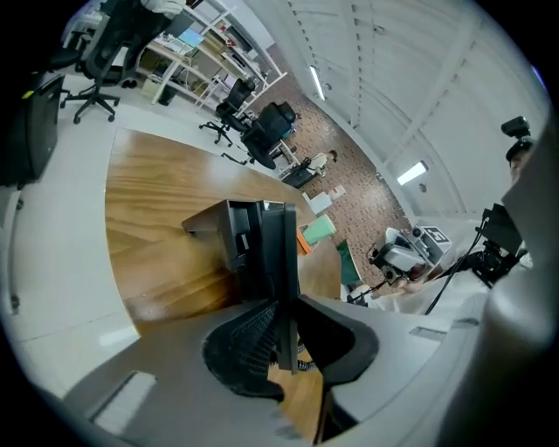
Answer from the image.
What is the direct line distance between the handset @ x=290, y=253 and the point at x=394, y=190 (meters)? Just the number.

3.761

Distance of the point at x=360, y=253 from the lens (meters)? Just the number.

2.952

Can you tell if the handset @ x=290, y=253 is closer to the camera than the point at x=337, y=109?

yes

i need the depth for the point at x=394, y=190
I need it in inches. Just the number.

99.7

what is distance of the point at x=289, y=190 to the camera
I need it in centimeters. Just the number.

65.7

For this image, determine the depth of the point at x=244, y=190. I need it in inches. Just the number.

12.1

